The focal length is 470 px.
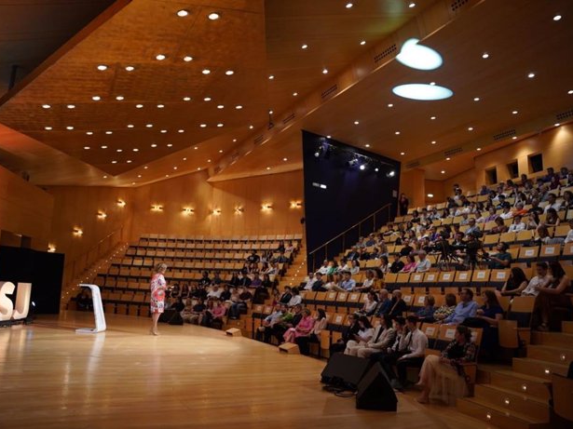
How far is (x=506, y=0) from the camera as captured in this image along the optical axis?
7.52 metres

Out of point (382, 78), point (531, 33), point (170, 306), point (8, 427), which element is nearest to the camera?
point (8, 427)

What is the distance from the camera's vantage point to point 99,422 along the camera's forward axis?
2.90m

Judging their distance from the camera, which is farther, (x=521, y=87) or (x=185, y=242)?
(x=185, y=242)

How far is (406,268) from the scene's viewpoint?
9069 mm

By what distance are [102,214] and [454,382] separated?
1605 centimetres

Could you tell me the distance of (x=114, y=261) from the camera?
54.2ft

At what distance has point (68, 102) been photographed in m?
7.19

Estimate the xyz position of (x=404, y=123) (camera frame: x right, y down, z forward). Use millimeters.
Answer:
(3301, -2547, 13135)

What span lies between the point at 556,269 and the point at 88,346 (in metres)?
5.93

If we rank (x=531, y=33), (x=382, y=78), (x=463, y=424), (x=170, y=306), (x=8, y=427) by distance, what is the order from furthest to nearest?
(x=170, y=306) → (x=382, y=78) → (x=531, y=33) → (x=463, y=424) → (x=8, y=427)

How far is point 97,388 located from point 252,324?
21.3 feet

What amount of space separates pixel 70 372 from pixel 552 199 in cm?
890

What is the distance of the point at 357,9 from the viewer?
827cm

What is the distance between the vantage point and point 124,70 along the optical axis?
6170mm

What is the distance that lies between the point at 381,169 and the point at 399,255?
6342 mm

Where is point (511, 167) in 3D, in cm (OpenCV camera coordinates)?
(768, -162, 1612)

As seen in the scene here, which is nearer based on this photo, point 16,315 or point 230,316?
point 16,315

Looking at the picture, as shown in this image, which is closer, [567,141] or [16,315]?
[16,315]

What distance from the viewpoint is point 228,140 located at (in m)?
15.1

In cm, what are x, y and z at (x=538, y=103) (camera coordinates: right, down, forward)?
(643, -282, 1200)

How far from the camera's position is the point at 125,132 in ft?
29.7

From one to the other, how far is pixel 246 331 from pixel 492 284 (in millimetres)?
5550
